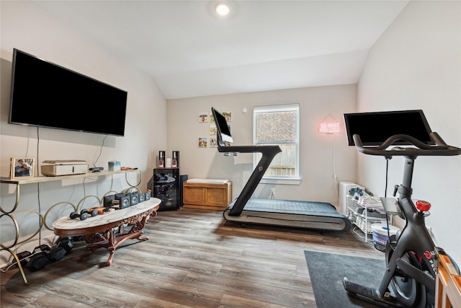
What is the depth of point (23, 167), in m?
1.68
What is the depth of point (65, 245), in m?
1.97
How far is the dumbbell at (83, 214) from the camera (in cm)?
182.7
